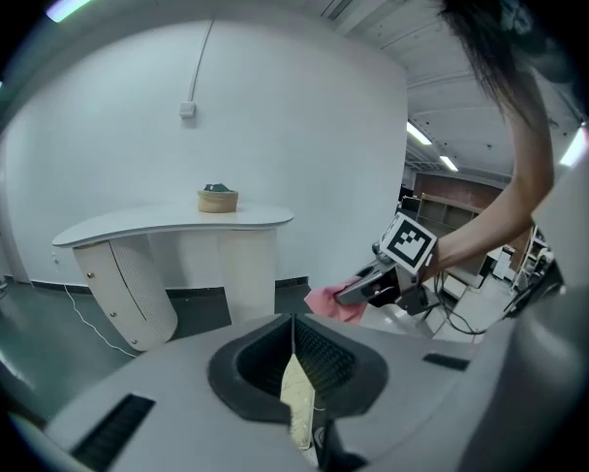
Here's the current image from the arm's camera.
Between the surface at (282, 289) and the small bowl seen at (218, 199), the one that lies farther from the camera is the surface at (282, 289).
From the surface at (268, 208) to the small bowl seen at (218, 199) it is 10.6 inches.
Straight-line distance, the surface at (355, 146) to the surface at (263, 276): 47.8 inches.
